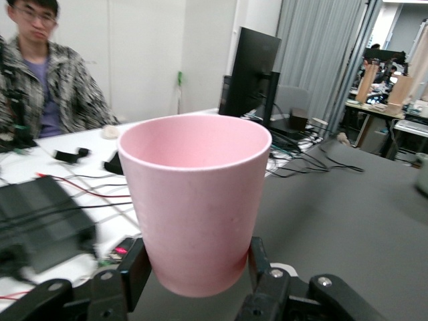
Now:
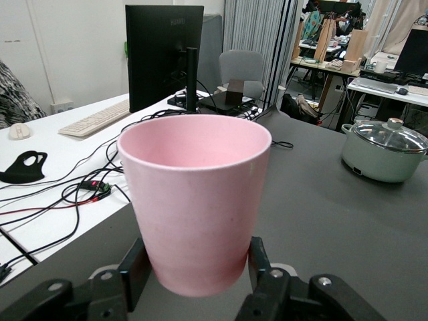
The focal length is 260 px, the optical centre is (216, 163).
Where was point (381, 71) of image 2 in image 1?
[427, 116]
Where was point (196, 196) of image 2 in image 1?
moved
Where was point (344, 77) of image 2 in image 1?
[388, 119]
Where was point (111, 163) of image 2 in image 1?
hidden
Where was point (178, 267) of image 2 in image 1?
moved
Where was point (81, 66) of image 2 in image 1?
[140, 89]
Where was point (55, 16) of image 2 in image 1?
[127, 44]
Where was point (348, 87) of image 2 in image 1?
[394, 127]
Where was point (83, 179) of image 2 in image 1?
hidden
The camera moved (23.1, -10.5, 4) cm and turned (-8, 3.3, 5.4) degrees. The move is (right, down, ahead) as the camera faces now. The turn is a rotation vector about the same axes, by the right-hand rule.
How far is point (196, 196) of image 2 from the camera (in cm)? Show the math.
Match in image 1: it moved, so can't triangulate
Depth by eye ≈ 9.4 cm
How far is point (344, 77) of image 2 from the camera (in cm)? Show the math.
Match in image 1: (388, 119)
Lens distortion: small
Without the rotation = (388, 119) rotated by (8, -3.3, -5.4) degrees = (367, 67)
Parallax in x = 367 - 344 = 23 px
Pixels from centre = 367 - 216 = 151 px
Depth = (focal length × move right - pixels from centre × move ahead) / parallax = (260 × 23.1 - 151 × 4) / 23 = (6006 - 604) / 23 = 5402 / 23 = 234.9 cm
